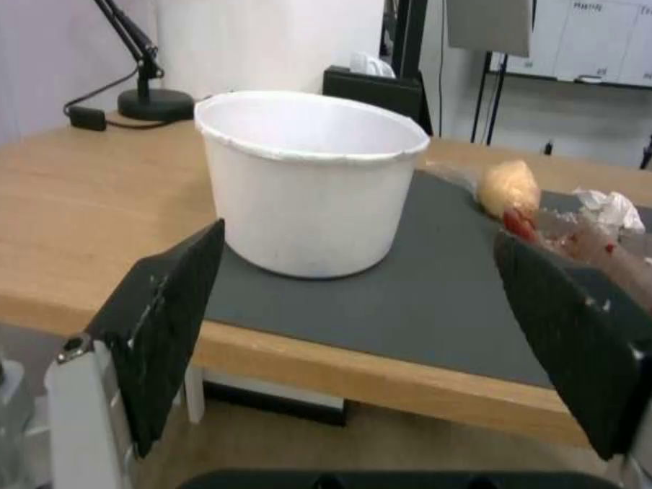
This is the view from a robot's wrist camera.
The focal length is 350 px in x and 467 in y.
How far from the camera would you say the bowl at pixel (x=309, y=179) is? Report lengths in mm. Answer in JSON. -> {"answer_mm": 265}
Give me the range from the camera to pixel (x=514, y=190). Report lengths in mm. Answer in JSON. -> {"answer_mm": 438}
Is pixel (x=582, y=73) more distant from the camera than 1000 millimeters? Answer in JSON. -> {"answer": true}
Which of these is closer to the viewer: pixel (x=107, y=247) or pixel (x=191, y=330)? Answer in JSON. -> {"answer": "pixel (x=191, y=330)"}
